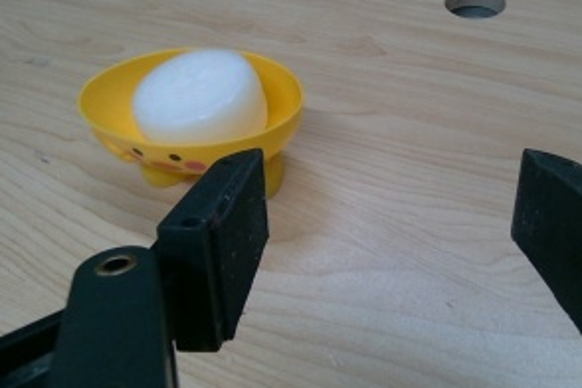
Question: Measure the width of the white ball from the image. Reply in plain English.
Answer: My estimate is 6.4 centimeters.

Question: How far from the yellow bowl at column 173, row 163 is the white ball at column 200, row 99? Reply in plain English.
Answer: 3.4 centimeters

